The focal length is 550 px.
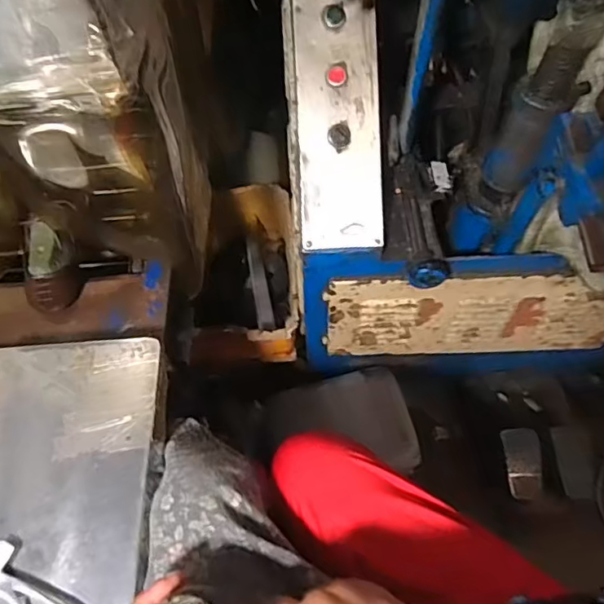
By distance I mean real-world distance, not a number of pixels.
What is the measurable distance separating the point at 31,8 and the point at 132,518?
0.47 metres

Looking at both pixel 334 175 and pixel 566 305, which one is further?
pixel 566 305

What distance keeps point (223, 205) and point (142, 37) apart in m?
0.72

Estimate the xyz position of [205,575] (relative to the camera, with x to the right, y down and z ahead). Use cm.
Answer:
(-8.4, 23.1, 49.6)

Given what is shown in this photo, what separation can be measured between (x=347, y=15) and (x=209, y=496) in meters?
0.69

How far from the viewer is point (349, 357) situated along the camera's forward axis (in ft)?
4.11

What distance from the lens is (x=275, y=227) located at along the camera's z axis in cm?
130.8

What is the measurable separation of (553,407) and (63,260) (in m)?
1.13

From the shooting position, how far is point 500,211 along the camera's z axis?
36.50 inches

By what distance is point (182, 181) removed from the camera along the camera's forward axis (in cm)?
67.8

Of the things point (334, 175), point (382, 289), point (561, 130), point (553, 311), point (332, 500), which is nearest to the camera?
point (332, 500)

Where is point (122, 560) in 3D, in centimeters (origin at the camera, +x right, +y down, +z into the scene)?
(-17.2, 24.2, 54.5)

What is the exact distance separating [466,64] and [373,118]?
1.498 ft

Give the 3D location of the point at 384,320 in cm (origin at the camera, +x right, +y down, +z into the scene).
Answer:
(15.3, 3.0, 106.2)

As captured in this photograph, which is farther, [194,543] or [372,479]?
[372,479]

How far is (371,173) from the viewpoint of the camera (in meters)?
0.85

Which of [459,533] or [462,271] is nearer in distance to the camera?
[459,533]

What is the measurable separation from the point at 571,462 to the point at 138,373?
40.55 inches

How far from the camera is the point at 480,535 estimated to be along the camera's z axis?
0.55 meters

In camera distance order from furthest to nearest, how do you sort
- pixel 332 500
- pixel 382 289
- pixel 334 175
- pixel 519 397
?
pixel 519 397, pixel 382 289, pixel 334 175, pixel 332 500

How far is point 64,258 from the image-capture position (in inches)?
29.12

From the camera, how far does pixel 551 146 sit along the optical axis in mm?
672

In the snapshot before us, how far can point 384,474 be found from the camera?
58.7cm
